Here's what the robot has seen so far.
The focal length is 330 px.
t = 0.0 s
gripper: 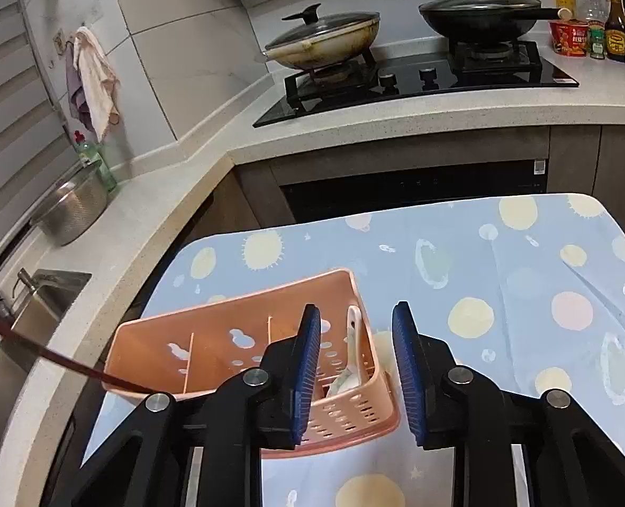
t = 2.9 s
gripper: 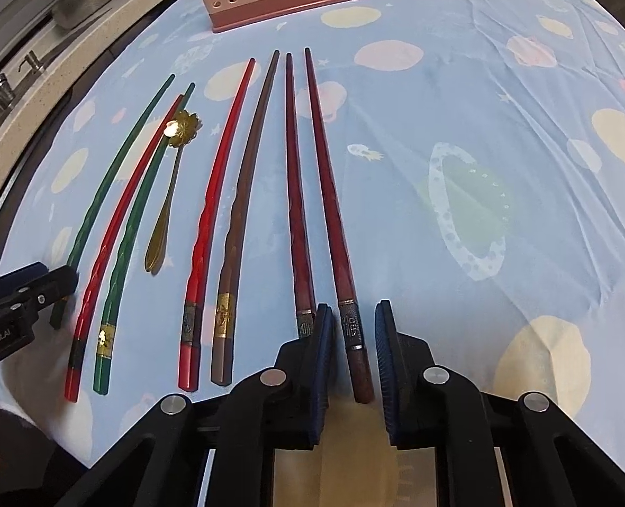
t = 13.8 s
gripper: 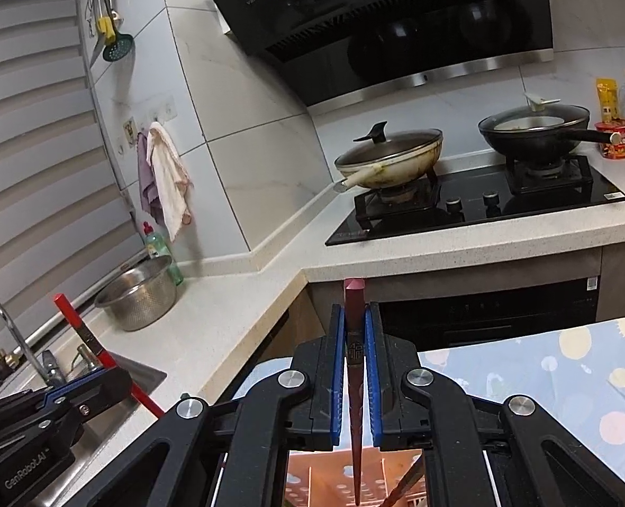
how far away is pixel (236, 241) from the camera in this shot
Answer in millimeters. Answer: 851
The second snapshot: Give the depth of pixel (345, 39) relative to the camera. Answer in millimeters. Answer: 216
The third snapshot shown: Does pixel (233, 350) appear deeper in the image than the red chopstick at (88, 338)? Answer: Yes.
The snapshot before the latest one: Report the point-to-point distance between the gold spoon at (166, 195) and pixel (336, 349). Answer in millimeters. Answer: 137
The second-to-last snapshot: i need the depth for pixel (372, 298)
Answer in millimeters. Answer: 128
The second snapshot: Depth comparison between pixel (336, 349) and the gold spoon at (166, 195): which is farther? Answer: gold spoon at (166, 195)
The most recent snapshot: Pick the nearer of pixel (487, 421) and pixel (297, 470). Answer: pixel (487, 421)
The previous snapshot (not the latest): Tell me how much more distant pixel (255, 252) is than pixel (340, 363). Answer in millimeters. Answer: 31
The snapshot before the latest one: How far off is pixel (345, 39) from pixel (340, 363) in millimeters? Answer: 230
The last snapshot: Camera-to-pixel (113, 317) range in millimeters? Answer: 784
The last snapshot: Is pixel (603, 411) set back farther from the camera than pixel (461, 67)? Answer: No.
